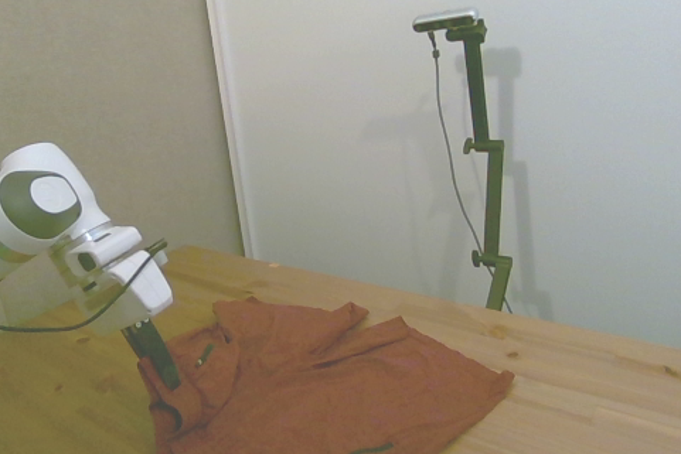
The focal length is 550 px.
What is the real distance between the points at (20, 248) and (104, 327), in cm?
19.6
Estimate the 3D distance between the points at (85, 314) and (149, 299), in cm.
18.5
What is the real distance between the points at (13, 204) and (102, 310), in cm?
20.7
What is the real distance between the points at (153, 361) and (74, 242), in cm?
18.0
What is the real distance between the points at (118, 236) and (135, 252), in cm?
2.7
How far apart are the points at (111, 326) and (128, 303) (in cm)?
8.7
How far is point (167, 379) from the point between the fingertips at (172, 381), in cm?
1.4
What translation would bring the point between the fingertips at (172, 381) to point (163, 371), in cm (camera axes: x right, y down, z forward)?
-0.8, -1.7, -1.3
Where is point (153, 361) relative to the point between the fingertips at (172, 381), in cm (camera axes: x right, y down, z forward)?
-2.1, -3.0, -1.5
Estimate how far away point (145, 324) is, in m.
0.693
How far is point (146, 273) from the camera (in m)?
0.638
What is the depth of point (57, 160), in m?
0.685
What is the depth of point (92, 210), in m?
0.693
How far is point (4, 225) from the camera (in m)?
0.574
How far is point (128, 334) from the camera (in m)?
0.714
